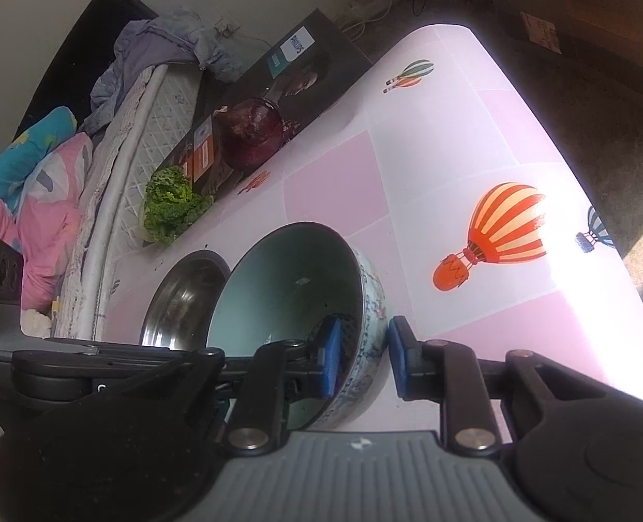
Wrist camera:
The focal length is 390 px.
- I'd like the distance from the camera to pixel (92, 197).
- Depth: 0.806 metres.
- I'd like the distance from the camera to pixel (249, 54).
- Depth: 1.559 metres.
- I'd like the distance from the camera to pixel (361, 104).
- Depth: 0.351 metres.
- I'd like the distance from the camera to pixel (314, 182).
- Depth: 0.343 metres.
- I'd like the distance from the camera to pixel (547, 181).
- Depth: 0.222 metres.
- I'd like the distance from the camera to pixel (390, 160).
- Depth: 0.295 metres.
